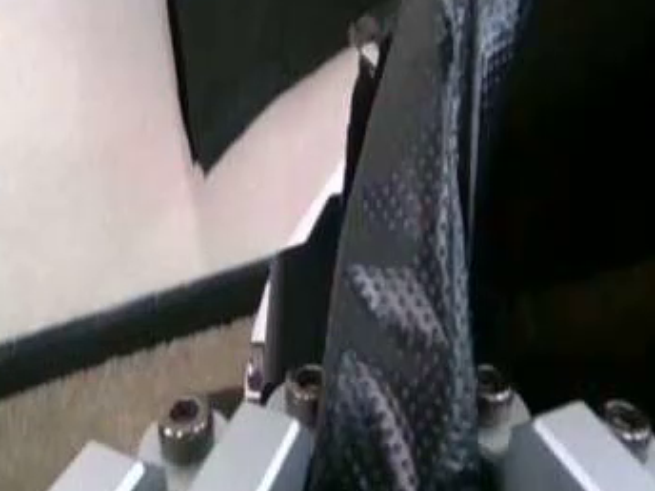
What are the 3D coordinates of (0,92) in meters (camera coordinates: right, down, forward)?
(-0.204, -0.072, 0.374)

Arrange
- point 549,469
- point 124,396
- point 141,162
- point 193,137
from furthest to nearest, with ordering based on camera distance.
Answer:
point 124,396
point 141,162
point 193,137
point 549,469

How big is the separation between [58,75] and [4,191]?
0.266 feet

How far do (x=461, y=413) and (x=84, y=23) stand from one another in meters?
0.354

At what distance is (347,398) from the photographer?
0.084 metres

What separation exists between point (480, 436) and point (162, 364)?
19.73 inches

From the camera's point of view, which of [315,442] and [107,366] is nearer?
[315,442]

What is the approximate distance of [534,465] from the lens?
0.082 metres

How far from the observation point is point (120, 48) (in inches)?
15.38

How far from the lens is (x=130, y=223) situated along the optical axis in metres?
0.480

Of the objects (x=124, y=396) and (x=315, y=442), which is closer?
(x=315, y=442)

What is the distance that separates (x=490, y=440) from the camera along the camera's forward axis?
9.2 cm

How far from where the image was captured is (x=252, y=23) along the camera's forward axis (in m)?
0.363

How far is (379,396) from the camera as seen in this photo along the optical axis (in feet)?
0.271

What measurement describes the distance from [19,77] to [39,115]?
0.97 inches

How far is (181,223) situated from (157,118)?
0.291 feet

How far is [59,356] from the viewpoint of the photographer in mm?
526

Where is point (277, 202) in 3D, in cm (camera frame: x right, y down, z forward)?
(-4.4, -2.8, 53.6)

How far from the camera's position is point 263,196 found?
0.525 meters

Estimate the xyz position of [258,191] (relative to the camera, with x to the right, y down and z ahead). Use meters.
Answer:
(-0.059, -0.034, 0.519)

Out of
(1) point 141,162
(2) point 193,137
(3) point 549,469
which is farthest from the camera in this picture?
(1) point 141,162

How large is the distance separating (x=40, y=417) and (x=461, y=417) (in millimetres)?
520
